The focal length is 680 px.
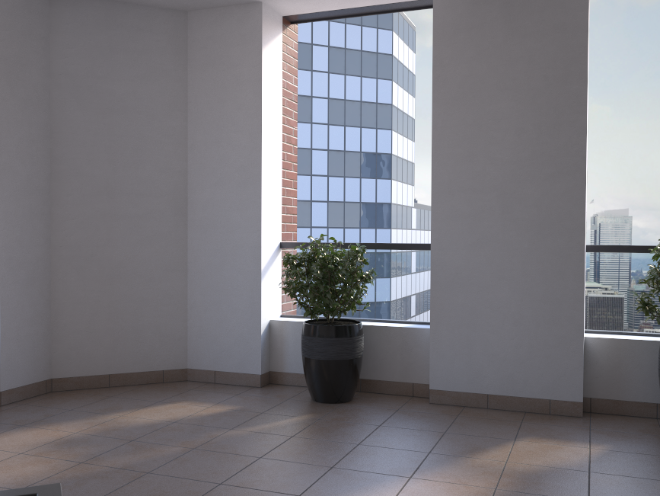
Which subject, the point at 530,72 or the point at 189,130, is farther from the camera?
the point at 189,130

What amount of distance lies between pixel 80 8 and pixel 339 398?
339 centimetres

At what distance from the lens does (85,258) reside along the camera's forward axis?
505 centimetres

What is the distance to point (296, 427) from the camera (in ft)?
13.3

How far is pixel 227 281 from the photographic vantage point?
5219 mm

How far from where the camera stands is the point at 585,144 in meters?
4.26

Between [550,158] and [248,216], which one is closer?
[550,158]

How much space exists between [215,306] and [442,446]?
7.45 ft

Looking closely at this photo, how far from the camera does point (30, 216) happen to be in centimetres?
477

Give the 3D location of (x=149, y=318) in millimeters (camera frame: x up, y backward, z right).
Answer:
(-547, -5236, -1392)

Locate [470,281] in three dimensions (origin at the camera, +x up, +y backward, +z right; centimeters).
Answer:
(-23, -453, 95)

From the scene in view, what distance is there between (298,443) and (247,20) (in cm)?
315

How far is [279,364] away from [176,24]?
2754 millimetres

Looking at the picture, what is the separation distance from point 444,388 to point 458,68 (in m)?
2.17

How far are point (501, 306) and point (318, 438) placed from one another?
1.52 meters

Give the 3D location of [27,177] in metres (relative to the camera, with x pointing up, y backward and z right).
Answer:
(0.49, -4.74, -2.11)

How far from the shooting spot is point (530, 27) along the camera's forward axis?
437 centimetres

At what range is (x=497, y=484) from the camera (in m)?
3.11

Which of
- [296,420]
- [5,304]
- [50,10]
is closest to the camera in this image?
[296,420]

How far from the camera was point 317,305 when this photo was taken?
4.60 metres

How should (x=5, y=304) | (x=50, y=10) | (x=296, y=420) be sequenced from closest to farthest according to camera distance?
(x=296, y=420)
(x=5, y=304)
(x=50, y=10)

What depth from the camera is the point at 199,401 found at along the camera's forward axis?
15.4 feet

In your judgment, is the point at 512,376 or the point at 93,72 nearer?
the point at 512,376
